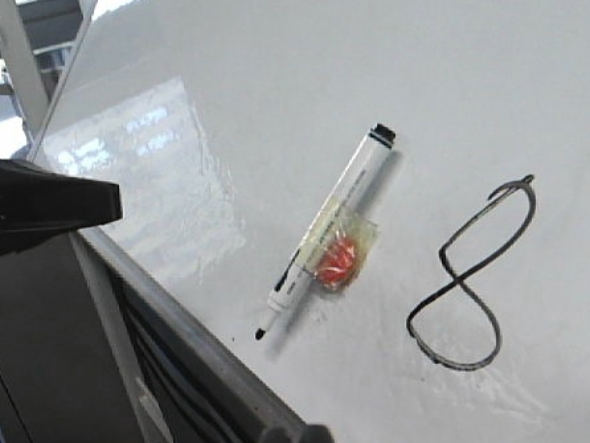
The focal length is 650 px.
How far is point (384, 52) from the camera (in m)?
0.401
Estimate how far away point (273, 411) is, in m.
0.385
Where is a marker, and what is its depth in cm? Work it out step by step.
Position in the image: (375, 147)
Edges: (259, 339), (387, 127)
Size in the image = sqrt((387 - 259)**2 + (339 - 127)**2) = 248 px
True size ~ 15.0 cm
Depth = focal length * true size / size in the image = 650 * 15.0 / 248 = 39.3 cm
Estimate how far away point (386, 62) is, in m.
0.397
